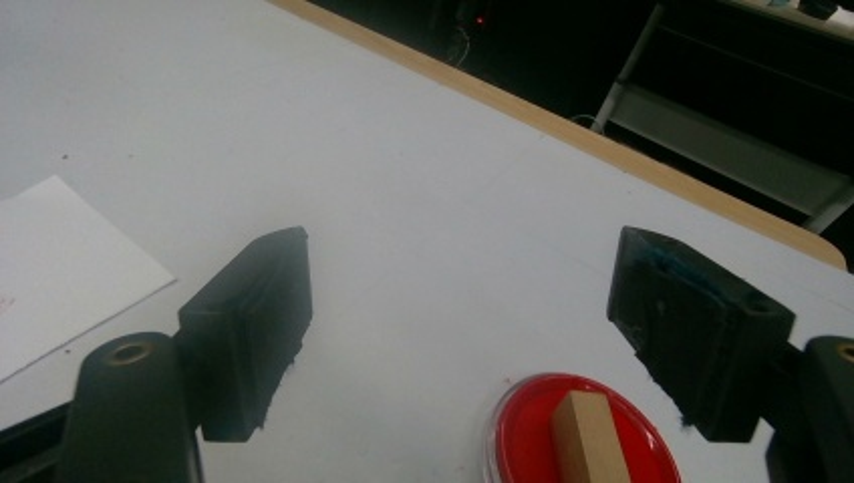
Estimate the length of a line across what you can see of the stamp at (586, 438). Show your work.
Physical size ~ 2.3 cm
Edge pixels: (557, 444), (616, 433)
Size in the image = sqrt((616 - 557)**2 + (444 - 433)**2) = 60 px
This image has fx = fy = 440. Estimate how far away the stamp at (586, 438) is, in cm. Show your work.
Depth = focal length * physical size / size in the image = 440 * 2.3 / 60 = 16.9 cm
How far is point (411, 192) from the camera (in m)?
0.304
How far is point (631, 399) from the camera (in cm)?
21.6
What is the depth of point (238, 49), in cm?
41.7
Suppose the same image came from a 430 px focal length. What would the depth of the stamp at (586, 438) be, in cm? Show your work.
Depth = focal length * physical size / size in the image = 430 * 2.3 / 60 = 16.5 cm
